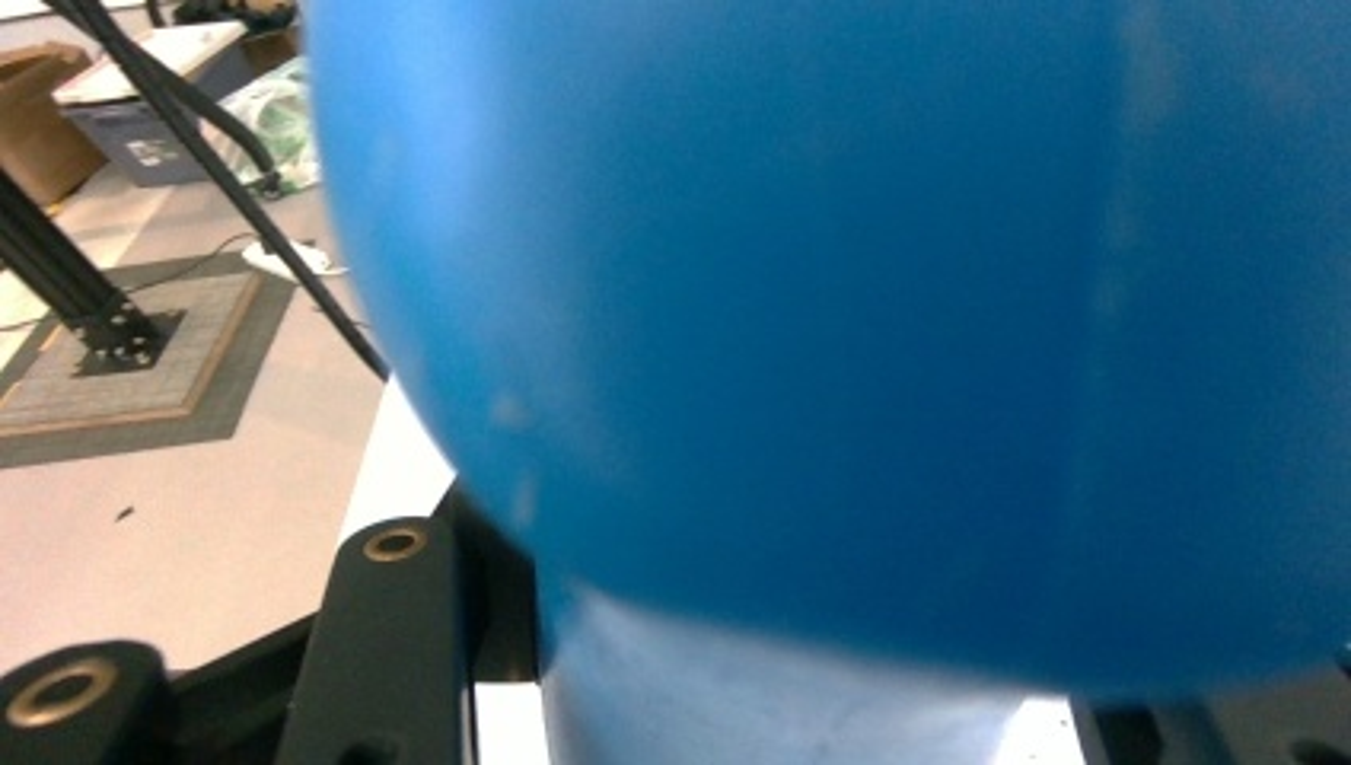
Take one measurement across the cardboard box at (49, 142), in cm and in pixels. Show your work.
Real size: about 39.8 cm
Endpoints: (34, 48), (58, 199)
Size in the image = sqrt((58 - 34)^2 + (199 - 48)^2) = 153 px
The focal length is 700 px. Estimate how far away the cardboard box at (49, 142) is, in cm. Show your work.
Depth = focal length * real size / size in the image = 700 * 39.8 / 153 = 182.1 cm
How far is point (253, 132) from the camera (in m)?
1.727
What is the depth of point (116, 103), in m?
1.772
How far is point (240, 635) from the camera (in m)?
1.034
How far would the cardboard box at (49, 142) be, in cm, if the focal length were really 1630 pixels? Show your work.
Depth = focal length * real size / size in the image = 1630 * 39.8 / 153 = 424.0 cm
